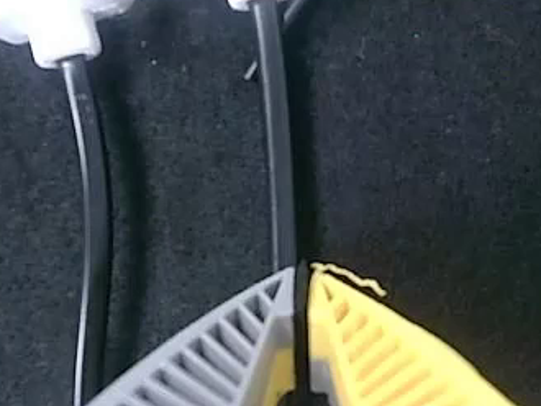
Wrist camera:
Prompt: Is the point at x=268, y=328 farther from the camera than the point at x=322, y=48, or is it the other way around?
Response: Comparing the point at x=268, y=328 with the point at x=322, y=48, the object at greater depth is the point at x=322, y=48.

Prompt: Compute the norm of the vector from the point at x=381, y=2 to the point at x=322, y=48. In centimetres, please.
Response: From the point at x=381, y=2 to the point at x=322, y=48 it is 1.4 centimeters.

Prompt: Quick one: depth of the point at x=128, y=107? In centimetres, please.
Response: The camera sees the point at x=128, y=107 at a depth of 14.4 centimeters.

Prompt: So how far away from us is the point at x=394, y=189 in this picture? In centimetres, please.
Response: The image puts the point at x=394, y=189 at a depth of 13.6 centimeters.

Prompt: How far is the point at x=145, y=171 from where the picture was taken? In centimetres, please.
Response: In this image, the depth of the point at x=145, y=171 is roughly 14.2 centimeters.

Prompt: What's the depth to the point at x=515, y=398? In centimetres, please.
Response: The depth of the point at x=515, y=398 is 13.1 centimeters.

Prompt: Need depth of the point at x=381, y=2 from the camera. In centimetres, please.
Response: From the viewpoint of this photo, the point at x=381, y=2 is 13.8 centimeters away.

